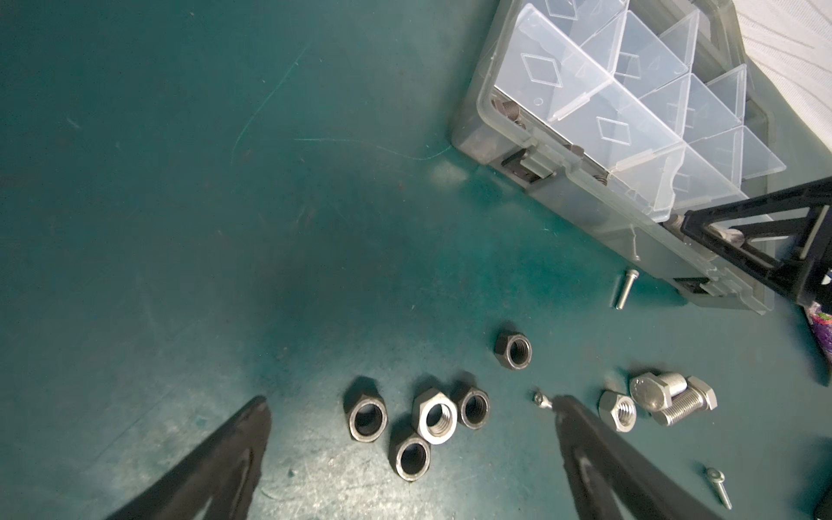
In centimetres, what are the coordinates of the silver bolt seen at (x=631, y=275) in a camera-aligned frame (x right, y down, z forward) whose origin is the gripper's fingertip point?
(19.0, -3.3, 15.6)

